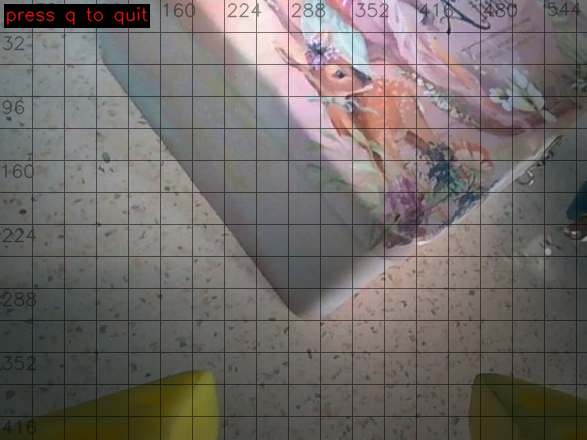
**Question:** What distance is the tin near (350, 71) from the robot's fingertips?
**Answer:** approximately 12.8 cm

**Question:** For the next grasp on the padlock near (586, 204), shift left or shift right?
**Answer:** right

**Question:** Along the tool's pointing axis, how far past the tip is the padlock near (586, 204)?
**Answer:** approximately 17.7 cm

